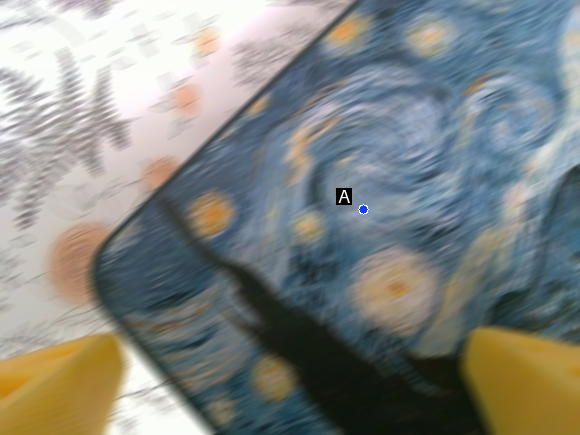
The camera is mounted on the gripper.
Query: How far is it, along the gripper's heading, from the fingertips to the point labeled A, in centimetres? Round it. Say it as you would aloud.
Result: two centimetres
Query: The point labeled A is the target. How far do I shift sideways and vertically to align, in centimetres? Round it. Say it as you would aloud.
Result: right: two centimetres, up: three centimetres
